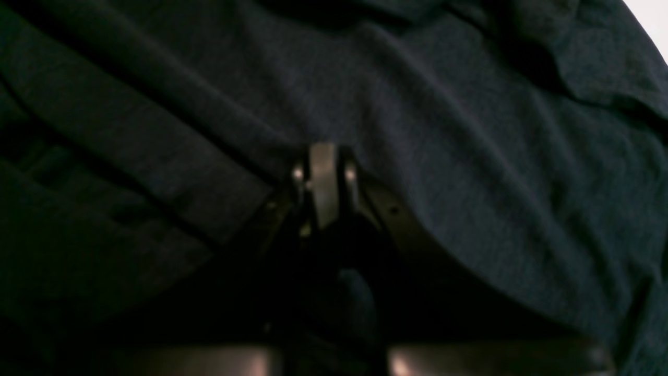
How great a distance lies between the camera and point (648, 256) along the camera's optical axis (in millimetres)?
135

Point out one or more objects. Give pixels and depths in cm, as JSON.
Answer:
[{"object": "cloth", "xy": [469, 157], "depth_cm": 13.3}]

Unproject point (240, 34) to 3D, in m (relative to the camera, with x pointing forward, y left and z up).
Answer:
(0.128, 0.043, 0.069)

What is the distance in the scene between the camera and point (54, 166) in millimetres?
107

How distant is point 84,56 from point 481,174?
7.12 inches

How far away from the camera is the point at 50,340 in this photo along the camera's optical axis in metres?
0.09

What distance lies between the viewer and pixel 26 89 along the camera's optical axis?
4.40 inches

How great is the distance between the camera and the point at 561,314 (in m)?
0.13

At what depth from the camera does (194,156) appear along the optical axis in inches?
4.57

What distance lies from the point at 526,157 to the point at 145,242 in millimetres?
172

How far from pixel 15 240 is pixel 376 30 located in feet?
0.55

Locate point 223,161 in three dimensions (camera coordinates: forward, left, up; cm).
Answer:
(11.7, 4.6, 1.1)

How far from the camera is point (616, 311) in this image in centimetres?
12.7

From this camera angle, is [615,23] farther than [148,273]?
Yes

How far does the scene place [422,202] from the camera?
0.423 ft

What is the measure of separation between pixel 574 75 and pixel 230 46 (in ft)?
0.57
